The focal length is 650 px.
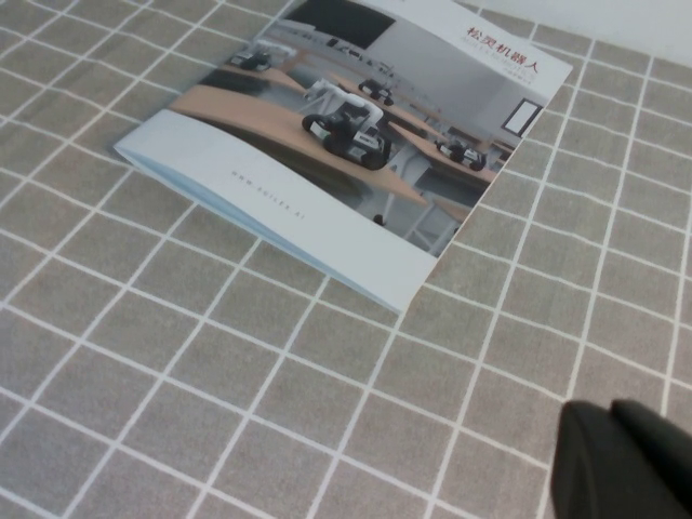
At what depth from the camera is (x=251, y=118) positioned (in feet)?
1.444

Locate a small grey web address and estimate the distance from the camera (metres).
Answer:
(269, 196), 0.400 metres

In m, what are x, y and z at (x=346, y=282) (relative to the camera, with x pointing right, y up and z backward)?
(0.006, -0.009, -0.380)

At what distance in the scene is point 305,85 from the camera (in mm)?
469

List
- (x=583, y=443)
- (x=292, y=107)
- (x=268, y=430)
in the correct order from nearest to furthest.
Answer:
(x=583, y=443) → (x=268, y=430) → (x=292, y=107)

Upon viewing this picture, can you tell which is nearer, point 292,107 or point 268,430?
point 268,430

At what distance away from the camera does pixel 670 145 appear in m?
0.484

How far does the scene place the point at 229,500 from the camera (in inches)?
12.01

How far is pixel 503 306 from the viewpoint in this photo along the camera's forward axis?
1.253 ft

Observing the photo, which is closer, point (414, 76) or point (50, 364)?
point (50, 364)

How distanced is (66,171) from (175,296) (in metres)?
0.122

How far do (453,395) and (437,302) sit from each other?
58mm

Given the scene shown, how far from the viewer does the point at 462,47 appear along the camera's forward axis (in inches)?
20.70

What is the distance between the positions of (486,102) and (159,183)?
247 mm

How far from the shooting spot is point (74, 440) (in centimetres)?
31.5

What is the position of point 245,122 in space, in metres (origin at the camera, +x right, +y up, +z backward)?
(-0.061, 0.097, -0.437)

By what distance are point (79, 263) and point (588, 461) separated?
336 mm

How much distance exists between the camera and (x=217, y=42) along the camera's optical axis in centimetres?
50.5
